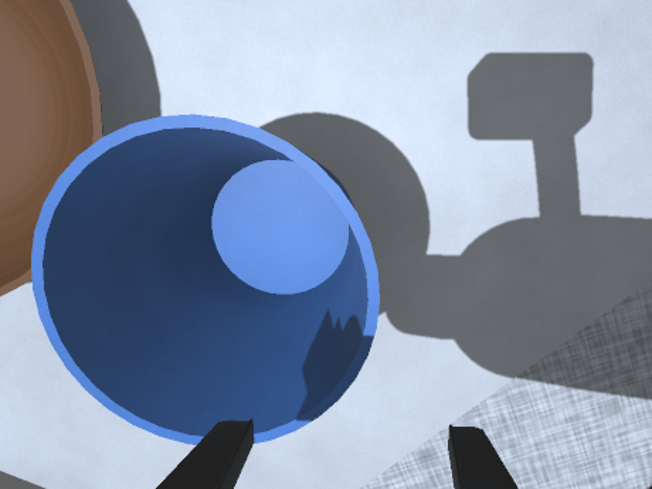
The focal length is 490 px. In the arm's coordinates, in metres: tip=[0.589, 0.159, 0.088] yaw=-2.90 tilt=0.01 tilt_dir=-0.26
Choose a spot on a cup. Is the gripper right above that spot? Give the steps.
Cup: at (204, 278)
Where the gripper would land: (375, 287)
Error right in the picture ~ -0.066 m
Error up in the picture ~ 0.009 m
Picture right, in the arm's axes = (cos(yaw), sin(yaw)) = (cos(-2.90), sin(-2.90)) = (-0.971, -0.239)
Picture up, in the arm's axes = (-sin(yaw), cos(yaw)) = (0.239, -0.971)
Move = error right * picture right + error up * picture up = -0.066 * (-0.971, -0.239) + 0.009 * (0.239, -0.971) = (0.066, 0.007) m
New position = tip + move = (0.589, 0.159) + (0.066, 0.007) = (0.655, 0.166) m
Distance to move = sqrt(0.066**2 + 0.007**2) = 0.066 m
Lined up (within 0.02 m)? 0.066 >= 0.02, so no
